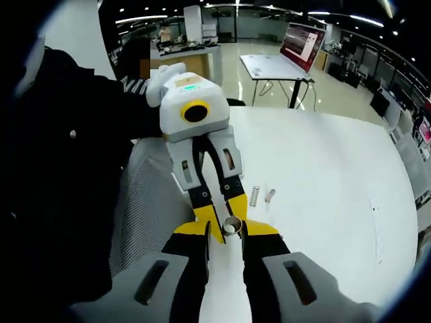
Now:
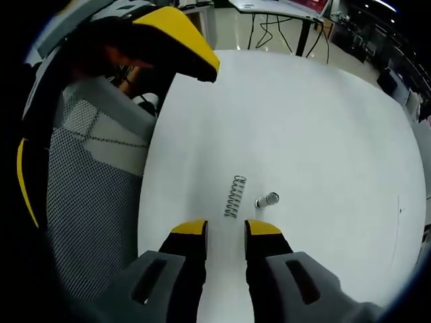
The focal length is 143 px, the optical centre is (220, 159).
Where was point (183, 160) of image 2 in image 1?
hidden
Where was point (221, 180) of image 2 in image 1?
[246, 188]
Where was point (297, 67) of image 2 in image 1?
[290, 117]
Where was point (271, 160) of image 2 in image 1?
[271, 179]
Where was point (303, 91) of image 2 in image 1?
[292, 137]
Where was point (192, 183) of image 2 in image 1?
hidden
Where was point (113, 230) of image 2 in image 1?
[178, 218]
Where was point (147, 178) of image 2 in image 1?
hidden
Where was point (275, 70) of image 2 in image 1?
[275, 123]
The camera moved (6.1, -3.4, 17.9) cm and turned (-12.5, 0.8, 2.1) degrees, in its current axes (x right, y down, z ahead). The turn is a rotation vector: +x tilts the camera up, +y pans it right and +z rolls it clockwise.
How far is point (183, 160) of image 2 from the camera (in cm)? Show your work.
Match in image 1: hidden, so can't triangulate
Depth by eye ≈ 20.1 cm
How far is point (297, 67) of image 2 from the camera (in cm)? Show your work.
Match in image 1: (290, 117)
Lens distortion: too large to triangulate
Depth by eye ≈ 27.8 cm
